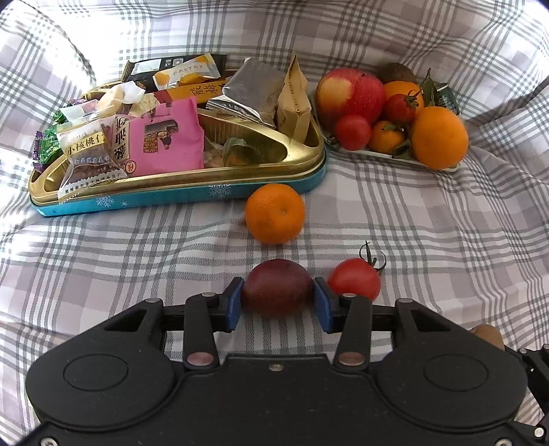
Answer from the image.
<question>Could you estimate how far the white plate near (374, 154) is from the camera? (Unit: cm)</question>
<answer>Approx. 23.8 centimeters.</answer>
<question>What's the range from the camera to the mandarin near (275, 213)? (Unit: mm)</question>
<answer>Approx. 166 millimeters.</answer>
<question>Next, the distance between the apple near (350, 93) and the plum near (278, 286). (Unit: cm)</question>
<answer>Approx. 19.0 centimeters.</answer>
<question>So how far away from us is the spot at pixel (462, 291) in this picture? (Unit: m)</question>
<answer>Approx. 0.171 meters.</answer>
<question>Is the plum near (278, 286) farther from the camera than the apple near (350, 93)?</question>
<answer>No.</answer>
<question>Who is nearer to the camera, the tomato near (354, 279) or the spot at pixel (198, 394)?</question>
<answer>The spot at pixel (198, 394).</answer>
